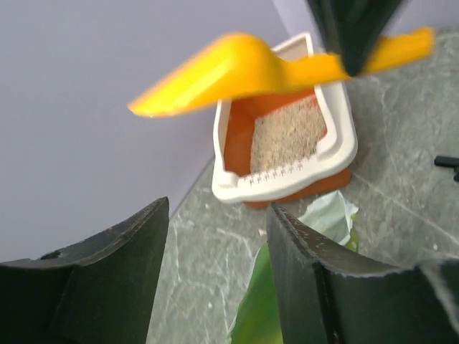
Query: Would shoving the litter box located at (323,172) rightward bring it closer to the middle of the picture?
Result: No.
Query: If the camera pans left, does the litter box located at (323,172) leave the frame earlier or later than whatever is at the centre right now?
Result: Earlier.
